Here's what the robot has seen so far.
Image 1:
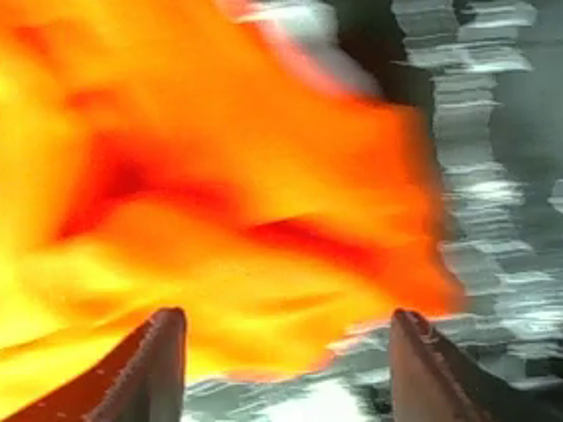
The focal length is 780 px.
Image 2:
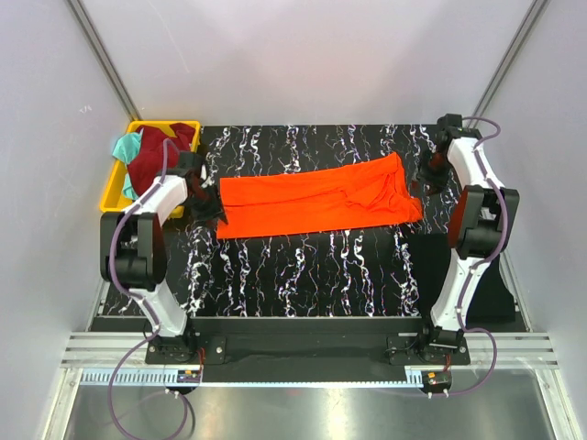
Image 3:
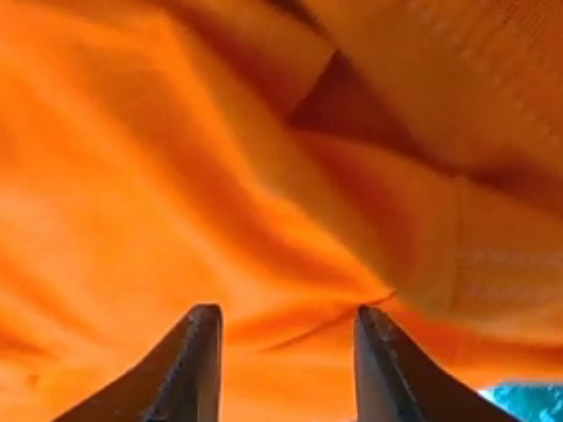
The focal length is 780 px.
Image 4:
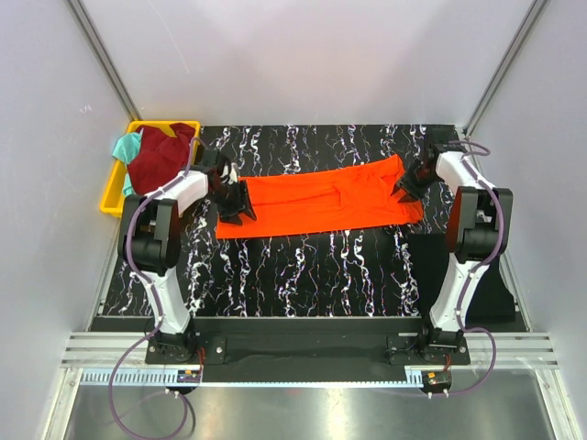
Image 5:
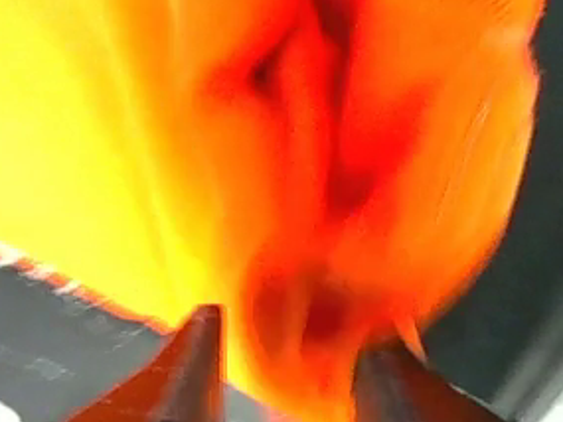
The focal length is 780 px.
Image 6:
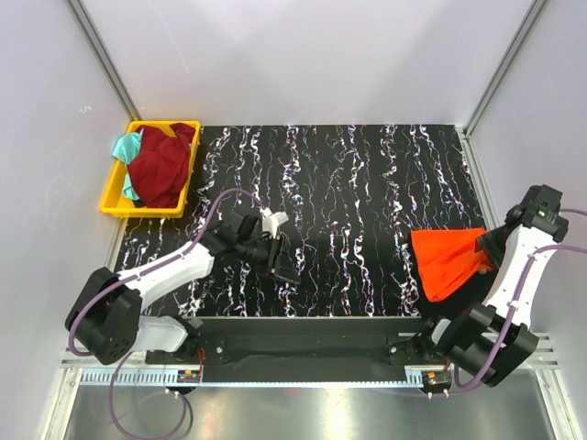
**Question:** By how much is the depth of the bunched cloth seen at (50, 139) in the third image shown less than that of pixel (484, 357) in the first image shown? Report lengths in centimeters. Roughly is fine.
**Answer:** 7

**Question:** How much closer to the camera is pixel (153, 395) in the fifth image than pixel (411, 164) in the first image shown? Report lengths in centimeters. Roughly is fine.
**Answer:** 11

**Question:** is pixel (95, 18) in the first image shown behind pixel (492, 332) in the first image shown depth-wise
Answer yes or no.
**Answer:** No

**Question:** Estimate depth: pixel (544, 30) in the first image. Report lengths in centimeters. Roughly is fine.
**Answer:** 19

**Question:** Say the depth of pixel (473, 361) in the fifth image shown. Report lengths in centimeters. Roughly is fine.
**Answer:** 32

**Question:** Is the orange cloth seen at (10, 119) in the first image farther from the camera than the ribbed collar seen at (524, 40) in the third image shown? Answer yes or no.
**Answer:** Yes

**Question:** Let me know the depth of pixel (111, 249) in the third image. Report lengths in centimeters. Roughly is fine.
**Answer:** 20

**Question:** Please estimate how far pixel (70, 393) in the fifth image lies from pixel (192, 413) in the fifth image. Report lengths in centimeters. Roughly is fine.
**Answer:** 31

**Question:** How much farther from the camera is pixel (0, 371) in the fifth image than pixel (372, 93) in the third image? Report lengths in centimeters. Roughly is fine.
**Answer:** 24

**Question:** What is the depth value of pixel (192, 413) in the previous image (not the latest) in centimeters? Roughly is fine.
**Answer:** 11

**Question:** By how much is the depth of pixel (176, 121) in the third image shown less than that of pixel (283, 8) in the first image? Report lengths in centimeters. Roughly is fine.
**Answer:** 4

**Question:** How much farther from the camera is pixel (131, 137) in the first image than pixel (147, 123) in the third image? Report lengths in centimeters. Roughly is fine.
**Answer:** 5

